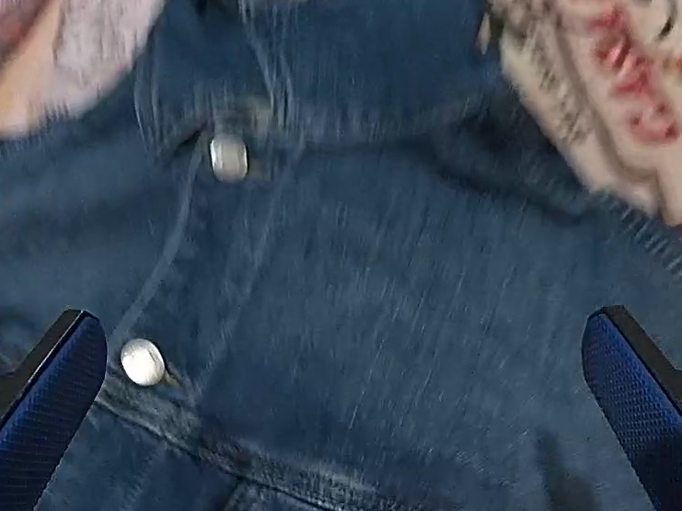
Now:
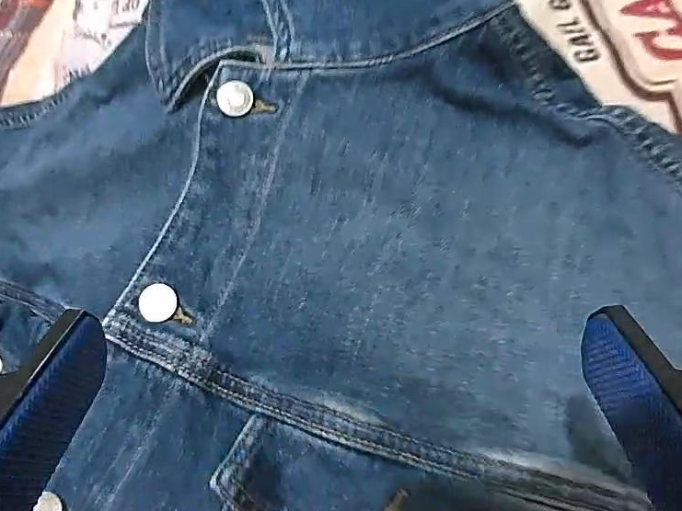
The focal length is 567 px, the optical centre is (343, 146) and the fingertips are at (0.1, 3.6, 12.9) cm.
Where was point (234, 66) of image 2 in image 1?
[229, 125]
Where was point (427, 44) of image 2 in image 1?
[429, 122]
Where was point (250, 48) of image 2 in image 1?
[246, 107]
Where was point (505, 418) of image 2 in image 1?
[499, 486]
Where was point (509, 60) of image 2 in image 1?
[507, 141]
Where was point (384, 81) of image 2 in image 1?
[381, 151]
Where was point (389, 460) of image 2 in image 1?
out of view
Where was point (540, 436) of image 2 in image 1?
[533, 502]
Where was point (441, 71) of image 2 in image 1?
[440, 147]
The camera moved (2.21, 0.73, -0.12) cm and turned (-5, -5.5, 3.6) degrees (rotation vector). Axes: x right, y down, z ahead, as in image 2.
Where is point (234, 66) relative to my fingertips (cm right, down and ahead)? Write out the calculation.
Same point in image 1: (229, 125)
Lens distortion: small
With the camera's turn undone = (229, 125) rotated by (5, 5.5, -3.6) degrees = (282, 81)
Disparity in x = 282 - 234 = 48 px
Pixels from centre = 282 - 343 = -61 px
Depth = (focal length * move right - pixels from centre * move ahead) / disparity = (567 * 2.21 - (-61) * (-0.12)) / 48 = (1253.07 - 7.32) / 48 = 1245.75 / 48 = 26.0 cm
Right of the camera: about -5.1 cm
Down from the camera: about -3.7 cm
From the fingertips = (right, down, depth) - fingertips = (-5.1, -3.7, 26.0) - (0.1, 3.6, 12.9) = (-5.2, -7.3, 13.1) cm
Is that point where the fingertips would close? no
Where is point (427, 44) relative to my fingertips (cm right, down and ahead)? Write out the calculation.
Same point in image 1: (429, 122)
Lens distortion: small
With the camera's turn undone = (429, 122) rotated by (5, 5.5, -3.6) degrees = (483, 64)
Disparity in x = 483 - 427 = 56 px
Pixels from centre = 483 - 343 = 140 px
Depth = (focal length * move right - pixels from centre * move ahead) / disparity = (567 * 2.21 - 140 * (-0.12)) / 56 = (1253.07 - (-16.8)) / 56 = 1269.87 / 56 = 22.7 cm
Right of the camera = (x - centre x) * depth / focal length = (427 - 343) * 22.7 / 567 = 3.4 cm
Down from the camera = (y - centre y) * depth / focal length = (44 - 146) * 22.7 / 567 = -4.1 cm
From the fingertips = (right, down, depth) - fingertips = (3.4, -4.1, 22.7) - (0.1, 3.6, 12.9) = (3.3, -7.7, 9.8) cm
Is that point where the fingertips would close? no
